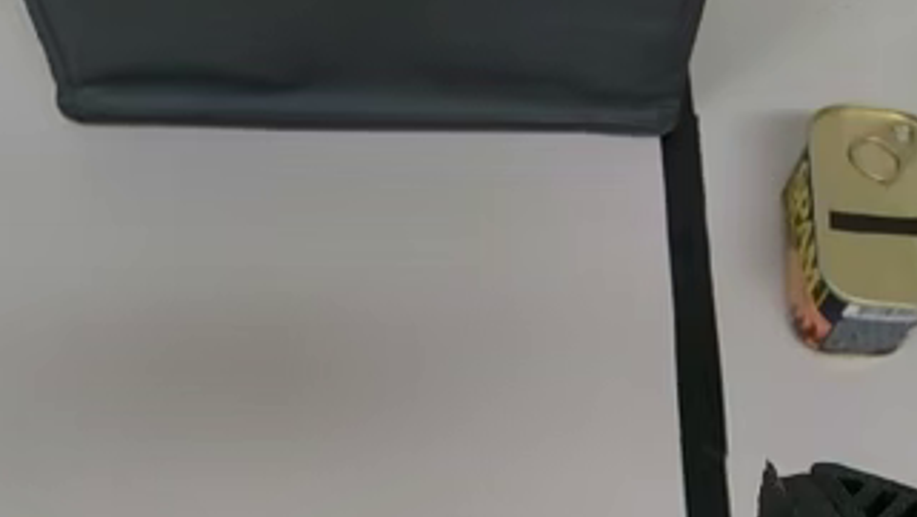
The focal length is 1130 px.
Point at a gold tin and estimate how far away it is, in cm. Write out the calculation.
Pixel: (869, 264)
Endpoints: (869, 109), (869, 352)
Apparent size = 352 − 109 = 243 px
Real size ≈ 10.6 cm
Distance = focal length × real size / apparent size = 1130 × 10.6 / 243 = 49.3 cm
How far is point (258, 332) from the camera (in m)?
0.490
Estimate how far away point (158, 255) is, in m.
0.505
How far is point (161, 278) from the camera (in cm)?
50.0
